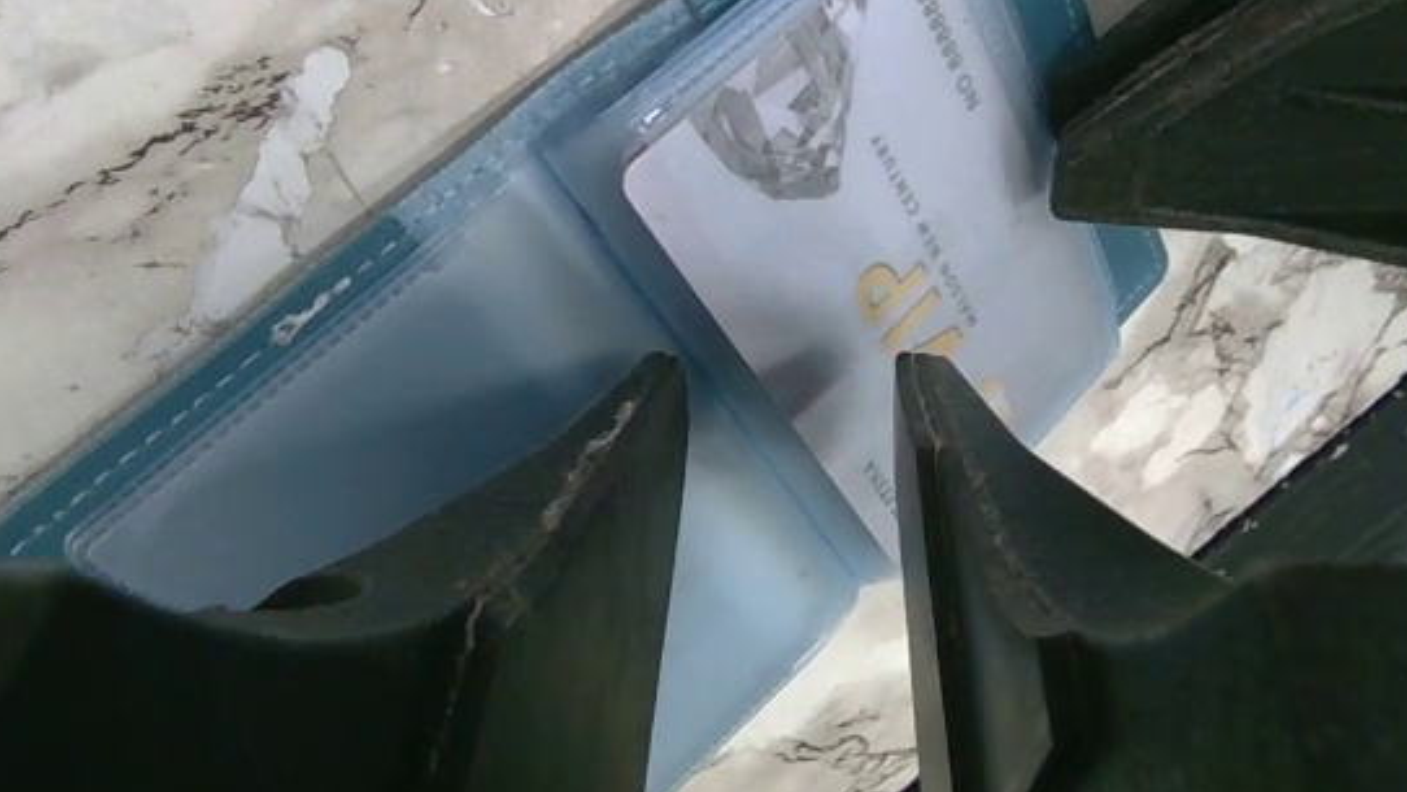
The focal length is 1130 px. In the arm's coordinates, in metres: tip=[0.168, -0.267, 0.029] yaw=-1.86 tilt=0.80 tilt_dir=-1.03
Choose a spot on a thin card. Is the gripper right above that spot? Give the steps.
Thin card: at (834, 196)
Going straight down, the gripper lands at: (772, 364)
Offset right in the image ≈ 0.009 m
Offset up in the image ≈ 0.022 m
Image right, in the arm's axes = (cos(yaw), sin(yaw)) = (cos(-1.86), sin(-1.86)) = (-0.285, -0.958)
Image up, in the arm's axes = (-sin(yaw), cos(yaw)) = (0.958, -0.285)
Move = offset right × image right + offset up × image up = 0.009 × (-0.285, -0.958) + 0.022 × (0.958, -0.285) = (0.019, -0.015) m
New position = tip + move = (0.168, -0.267) + (0.019, -0.015) = (0.187, -0.282) m
Distance to move = √(0.019² + (-0.015)²) = 0.024 m
Lined up (within 0.02 m)? 0.024 ≥ 0.02, so no
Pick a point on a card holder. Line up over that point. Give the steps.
Card holder: at (468, 320)
Going straight down, the gripper lands at: (772, 364)
Offset right in the image ≈ -0.038 m
Offset up in the image ≈ 0.012 m
Image right, in the arm's axes = (cos(yaw), sin(yaw)) = (cos(-1.86), sin(-1.86)) = (-0.285, -0.958)
Image up, in the arm's axes = (-sin(yaw), cos(yaw)) = (0.958, -0.285)
Move = offset right × image right + offset up × image up = -0.038 × (-0.285, -0.958) + 0.012 × (0.958, -0.285) = (0.022, 0.033) m
New position = tip + move = (0.168, -0.267) + (0.022, 0.033) = (0.190, -0.234) m
Distance to move = √(0.022² + 0.033²) = 0.040 m
Lined up before moving (within 0.02 m)? 0.040 ≥ 0.02, so no
